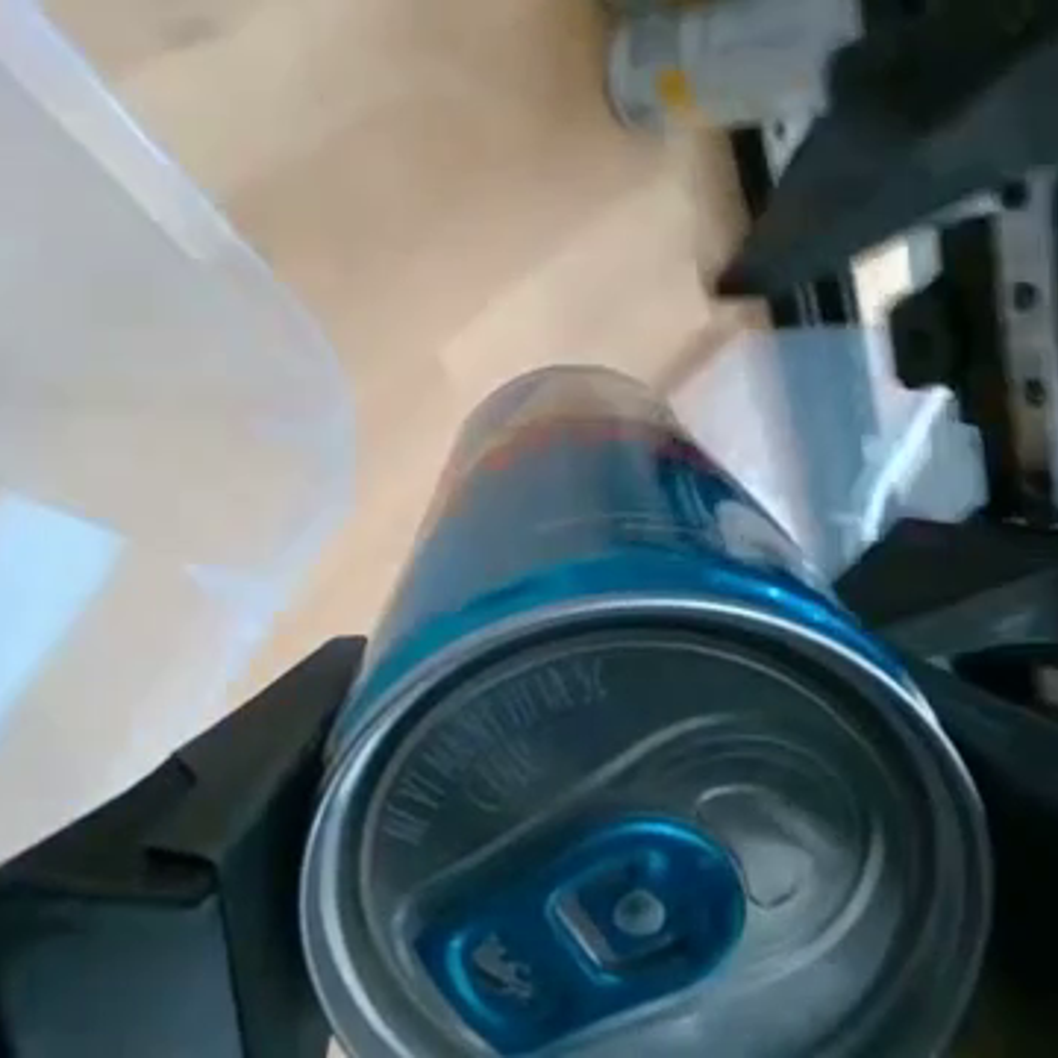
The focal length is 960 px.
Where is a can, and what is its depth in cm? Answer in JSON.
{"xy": [648, 862], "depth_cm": 7.2}
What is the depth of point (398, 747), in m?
0.072
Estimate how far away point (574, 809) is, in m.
0.073
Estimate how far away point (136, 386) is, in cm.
31.8
